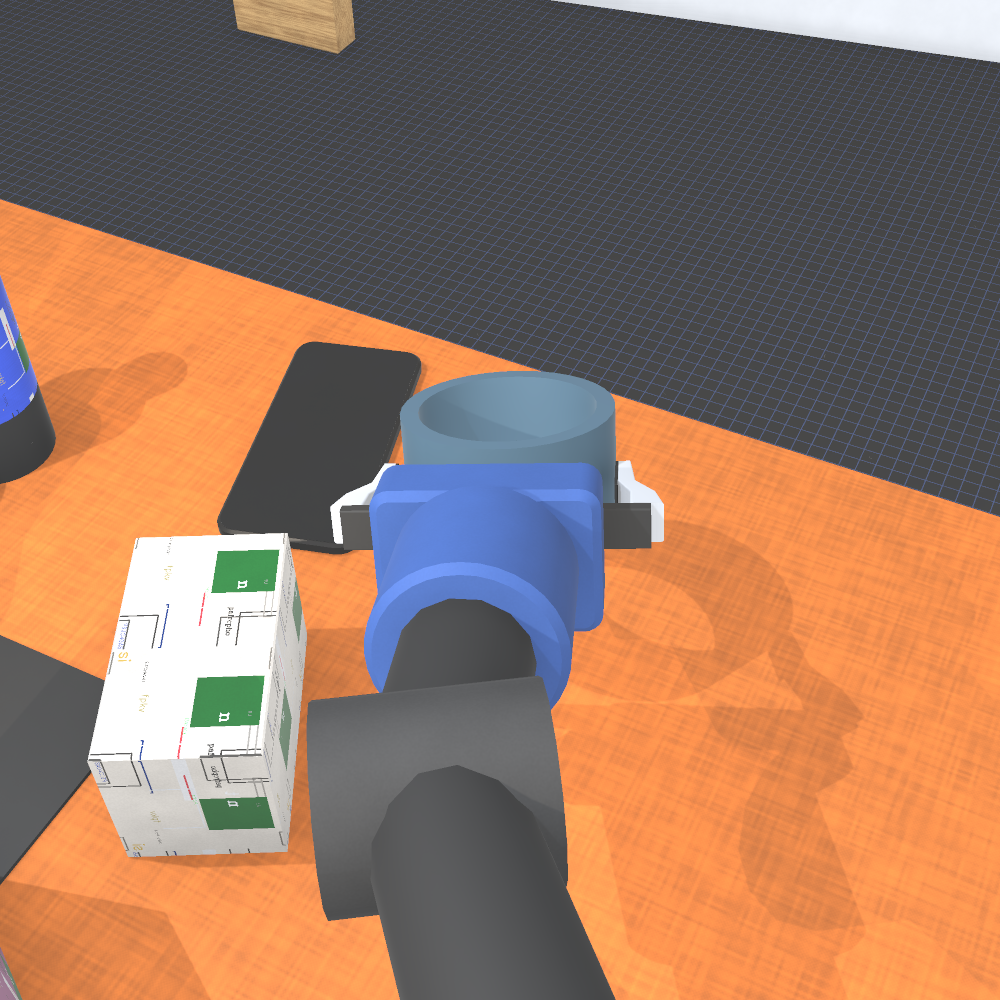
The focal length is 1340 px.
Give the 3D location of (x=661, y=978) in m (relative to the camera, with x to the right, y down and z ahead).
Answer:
(0.064, 0.190, 0.532)

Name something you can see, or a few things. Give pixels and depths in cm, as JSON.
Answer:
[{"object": "phone", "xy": [320, 442], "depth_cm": 73.8}]

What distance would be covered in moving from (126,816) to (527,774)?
0.27m

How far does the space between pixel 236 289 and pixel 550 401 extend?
1.064ft

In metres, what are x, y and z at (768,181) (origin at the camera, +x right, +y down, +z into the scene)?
(0.519, -0.616, 2.588)

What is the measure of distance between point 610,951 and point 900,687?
7.58 inches

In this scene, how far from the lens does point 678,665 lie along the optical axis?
25.14 inches

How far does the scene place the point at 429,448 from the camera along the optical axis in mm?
541

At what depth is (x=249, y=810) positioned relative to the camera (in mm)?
548

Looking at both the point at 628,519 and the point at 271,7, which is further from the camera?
the point at 271,7

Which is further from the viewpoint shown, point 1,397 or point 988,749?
point 1,397

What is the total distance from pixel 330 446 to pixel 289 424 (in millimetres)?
31

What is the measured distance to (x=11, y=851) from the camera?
0.57 m

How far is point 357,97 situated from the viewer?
2.84 meters

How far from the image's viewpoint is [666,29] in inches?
119.01

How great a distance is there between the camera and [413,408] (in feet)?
1.88

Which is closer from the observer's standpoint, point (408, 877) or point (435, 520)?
point (408, 877)

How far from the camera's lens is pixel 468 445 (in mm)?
533
